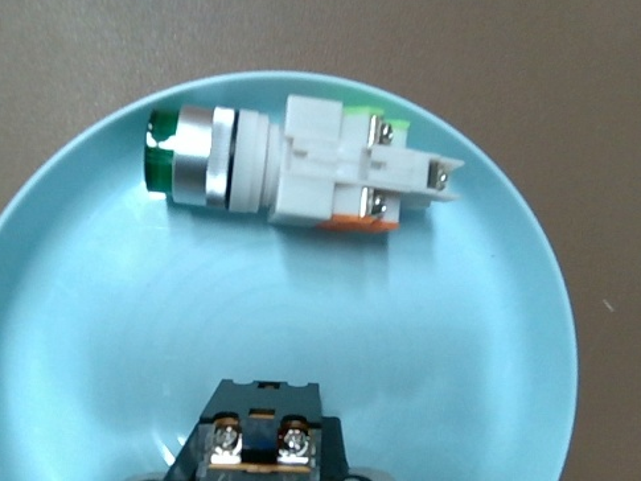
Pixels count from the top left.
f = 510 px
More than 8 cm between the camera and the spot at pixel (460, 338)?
yes
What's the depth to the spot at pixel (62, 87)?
Relative to the camera, the spot at pixel (62, 87) sits at a depth of 15.3 cm.
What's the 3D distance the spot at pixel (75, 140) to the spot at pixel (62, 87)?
Taking depth into account, the spot at pixel (75, 140) and the spot at pixel (62, 87) are 2.9 cm apart.
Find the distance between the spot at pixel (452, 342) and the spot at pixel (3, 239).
The vector from the spot at pixel (452, 342) to the spot at pixel (3, 239) has a length of 14.0 cm.
